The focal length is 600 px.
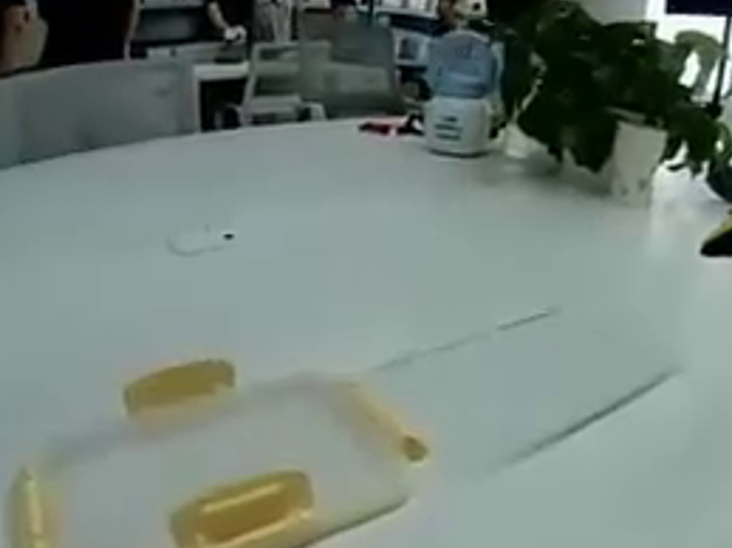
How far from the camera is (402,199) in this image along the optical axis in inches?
28.21

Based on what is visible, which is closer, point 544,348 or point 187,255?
point 544,348

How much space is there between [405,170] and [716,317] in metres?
0.505

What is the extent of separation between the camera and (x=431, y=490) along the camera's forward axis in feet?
0.874

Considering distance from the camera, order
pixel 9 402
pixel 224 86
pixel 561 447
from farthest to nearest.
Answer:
pixel 224 86, pixel 9 402, pixel 561 447

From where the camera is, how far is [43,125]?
0.988m

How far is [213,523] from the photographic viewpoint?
20.9 cm

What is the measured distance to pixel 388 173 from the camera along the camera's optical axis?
2.740 feet

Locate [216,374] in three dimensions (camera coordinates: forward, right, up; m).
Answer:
(0.301, -0.079, -0.050)

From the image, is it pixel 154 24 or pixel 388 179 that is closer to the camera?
pixel 388 179

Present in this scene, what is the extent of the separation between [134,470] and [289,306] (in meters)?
0.192

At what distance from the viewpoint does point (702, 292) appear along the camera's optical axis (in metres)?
0.508

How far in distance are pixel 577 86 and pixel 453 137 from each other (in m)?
0.247

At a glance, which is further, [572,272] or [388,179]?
[388,179]

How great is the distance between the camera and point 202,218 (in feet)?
2.062

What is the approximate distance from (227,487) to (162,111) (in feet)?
3.504

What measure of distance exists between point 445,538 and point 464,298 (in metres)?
0.250

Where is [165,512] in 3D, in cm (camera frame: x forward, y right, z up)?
(24.5, -9.5, -10.3)

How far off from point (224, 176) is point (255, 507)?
2.147 feet

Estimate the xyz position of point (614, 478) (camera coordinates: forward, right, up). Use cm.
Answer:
(27.0, 12.4, -10.2)

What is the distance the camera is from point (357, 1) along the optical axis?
155.35 inches

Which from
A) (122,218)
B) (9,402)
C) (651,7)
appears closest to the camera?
(9,402)

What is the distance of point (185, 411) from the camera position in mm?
301
